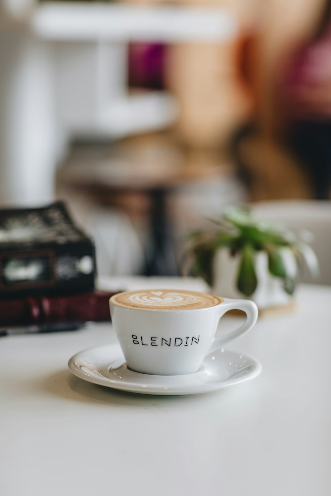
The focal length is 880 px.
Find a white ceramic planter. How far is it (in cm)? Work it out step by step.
Position in the image: (264, 277)
Edges: (213, 272), (293, 276)
Size in pixels = √((293 − 213)² + (276 − 272)²) = 80 px
Real size ≈ 8.9 cm
Depth = focal length × real size ÷ size in pixels = 880 × 8.9 ÷ 80 = 97.9 cm
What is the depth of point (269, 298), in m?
0.979
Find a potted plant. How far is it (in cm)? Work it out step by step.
Position in the image: (250, 258)
Edges: (191, 242), (317, 272)
Size in pixels = √((317 − 191)² + (272 − 242)²) = 130 px
Real size ≈ 14.7 cm
Depth = focal length × real size ÷ size in pixels = 880 × 14.7 ÷ 130 = 99.5 cm
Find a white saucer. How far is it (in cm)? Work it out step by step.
Position in the image: (132, 381)
Edges: (69, 368), (258, 374)
Size in pixels = √((258 − 69)² + (374 − 368)²) = 189 px
Real size ≈ 15.1 cm
Depth = focal length × real size ÷ size in pixels = 880 × 15.1 ÷ 189 = 70.3 cm
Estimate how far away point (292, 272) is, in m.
0.981
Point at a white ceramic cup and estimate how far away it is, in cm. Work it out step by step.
Position in the image: (174, 335)
Edges: (119, 343), (254, 323)
Size in pixels = √((254 − 119)² + (343 − 323)²) = 136 px
Real size ≈ 10.7 cm
Depth = focal length × real size ÷ size in pixels = 880 × 10.7 ÷ 136 = 69.2 cm
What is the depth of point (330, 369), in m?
0.774
